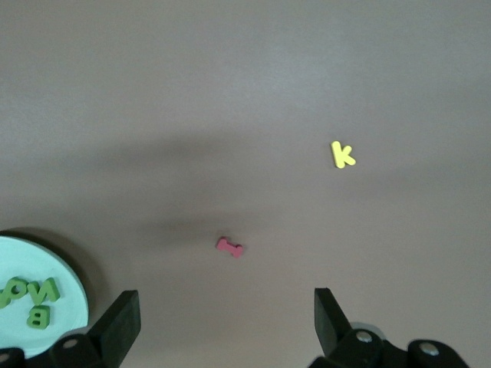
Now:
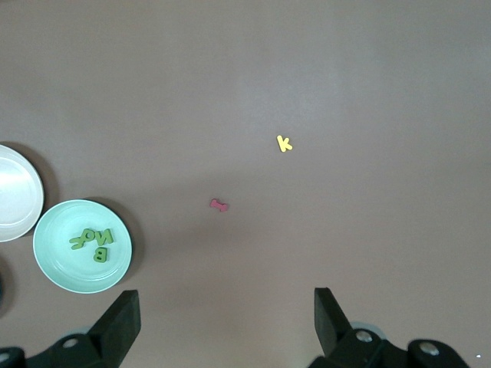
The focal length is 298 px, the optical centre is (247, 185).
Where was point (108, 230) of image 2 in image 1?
[51, 280]
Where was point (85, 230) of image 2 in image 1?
[12, 280]
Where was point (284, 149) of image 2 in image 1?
[341, 164]
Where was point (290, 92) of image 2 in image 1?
[360, 68]
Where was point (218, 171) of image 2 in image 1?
[231, 194]
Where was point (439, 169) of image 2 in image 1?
out of view
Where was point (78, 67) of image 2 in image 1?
out of view
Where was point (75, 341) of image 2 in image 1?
on the gripper
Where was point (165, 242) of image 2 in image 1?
[143, 299]
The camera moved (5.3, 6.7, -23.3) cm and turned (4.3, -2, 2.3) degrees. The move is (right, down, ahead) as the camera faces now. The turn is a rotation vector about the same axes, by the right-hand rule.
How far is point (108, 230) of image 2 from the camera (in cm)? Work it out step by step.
Same point in image 1: (51, 280)
Lens distortion: small
With the camera's turn undone = (51, 280) rotated by (-4.3, 2, -2.3) degrees = (65, 311)
Disparity in y = 311 - 230 = 81 px
Pixels from centre = 311 - 185 = 126 px
Depth = (focal length × move down - pixels from centre × move ahead) / disparity = (298 × 6.7 - 126 × (-23.3)) / 81 = (1996.6 - (-2935.8)) / 81 = 4932.4 / 81 = 60.9 cm
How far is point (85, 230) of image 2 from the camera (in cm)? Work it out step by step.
Same point in image 1: (12, 280)
Lens distortion: small
With the camera's turn undone = (12, 280) rotated by (-4.3, 2, -2.3) degrees = (27, 312)
Disparity in y = 312 - 230 = 82 px
Pixels from centre = 312 - 185 = 127 px
Depth = (focal length × move down - pixels from centre × move ahead) / disparity = (298 × 6.7 - 127 × (-23.3)) / 82 = (1996.6 - (-2959.1)) / 82 = 4955.7 / 82 = 60.4 cm
